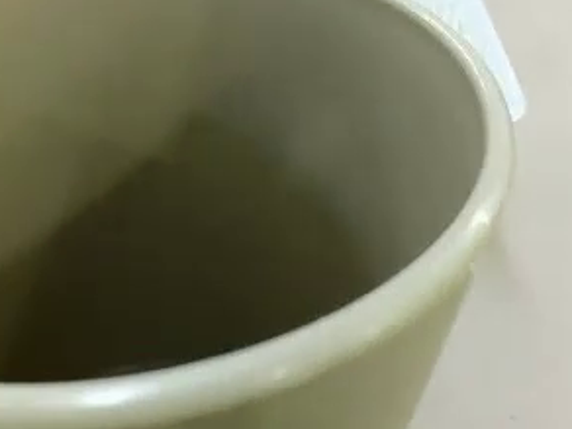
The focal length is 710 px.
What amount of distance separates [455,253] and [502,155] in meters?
0.016

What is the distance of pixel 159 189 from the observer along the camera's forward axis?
129 mm

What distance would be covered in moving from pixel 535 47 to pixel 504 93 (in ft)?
0.682

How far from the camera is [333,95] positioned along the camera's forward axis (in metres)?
0.110

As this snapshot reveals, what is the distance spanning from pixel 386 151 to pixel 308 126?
0.053 feet

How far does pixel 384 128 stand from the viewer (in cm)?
10.5

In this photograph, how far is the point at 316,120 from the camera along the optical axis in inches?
4.52

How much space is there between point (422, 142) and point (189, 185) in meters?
0.049

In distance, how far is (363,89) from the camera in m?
0.106

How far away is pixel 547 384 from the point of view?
232 millimetres

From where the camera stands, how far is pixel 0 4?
104 millimetres

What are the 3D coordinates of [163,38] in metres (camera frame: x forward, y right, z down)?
(0.115, -0.020, -0.029)

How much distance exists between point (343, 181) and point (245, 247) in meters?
0.028

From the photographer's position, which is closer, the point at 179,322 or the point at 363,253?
the point at 363,253

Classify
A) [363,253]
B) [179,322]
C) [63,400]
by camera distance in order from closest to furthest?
1. [63,400]
2. [363,253]
3. [179,322]

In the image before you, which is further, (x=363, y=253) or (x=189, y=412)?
(x=363, y=253)

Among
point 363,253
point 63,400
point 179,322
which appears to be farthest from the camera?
point 179,322

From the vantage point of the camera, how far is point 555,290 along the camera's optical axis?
0.265 meters

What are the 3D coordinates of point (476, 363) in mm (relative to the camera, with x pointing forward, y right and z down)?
(239, 68, 50)

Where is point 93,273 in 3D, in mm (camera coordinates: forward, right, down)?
(136, -38, 11)

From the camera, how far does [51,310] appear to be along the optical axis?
134mm

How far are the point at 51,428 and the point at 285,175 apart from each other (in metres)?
0.078
